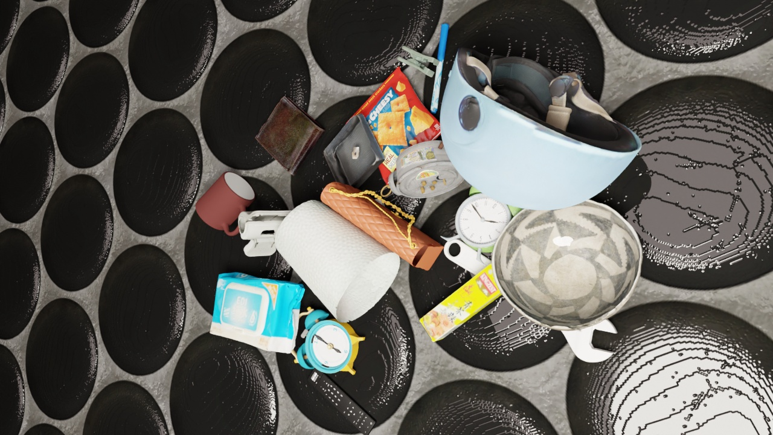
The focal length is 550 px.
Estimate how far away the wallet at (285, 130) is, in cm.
99.2
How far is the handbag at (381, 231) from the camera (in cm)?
82.7
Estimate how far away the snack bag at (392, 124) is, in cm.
88.3
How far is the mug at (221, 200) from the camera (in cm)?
101.0
